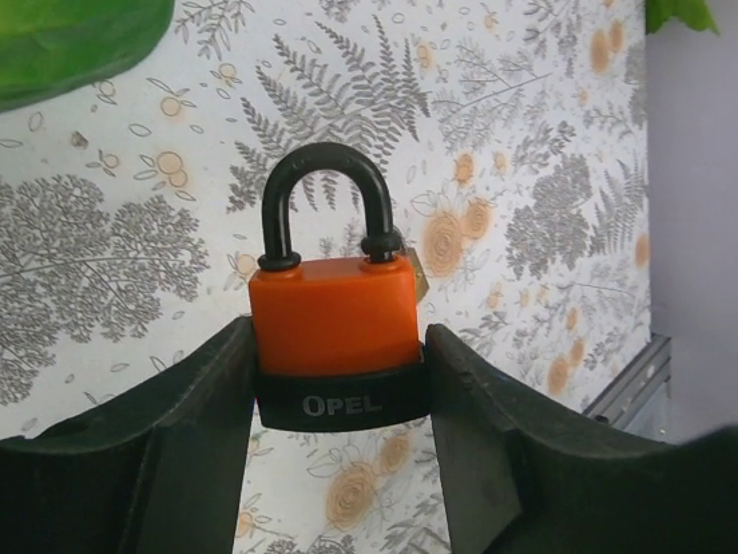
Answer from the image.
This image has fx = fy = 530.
(1) From the viewpoint of this shot, is the point at (444, 360) under 0.06 metres away?
1) No
2) Yes
Solution: 1
(2) Is the point at (264, 183) less than 0.2 metres out from the lens?
1) Yes
2) No
Solution: 2
(3) Determine whether the orange padlock at (333, 315) is located at a distance greater than 0.25 metres from the camera.
1) No
2) Yes
Solution: 1
(4) Please tell me the depth of the point at (111, 95) as seen from the camera.
1) 0.096 metres
2) 0.203 metres
3) 0.045 metres
4) 0.430 metres
Solution: 2
(5) How far does the point at (659, 14) lie from the point of view of this shot?
1) 0.547 metres
2) 1.042 metres
3) 1.983 metres
Solution: 1
(6) From this vantage point, how far off is the point at (539, 388)?
1) 0.478 metres
2) 0.327 metres
Solution: 1
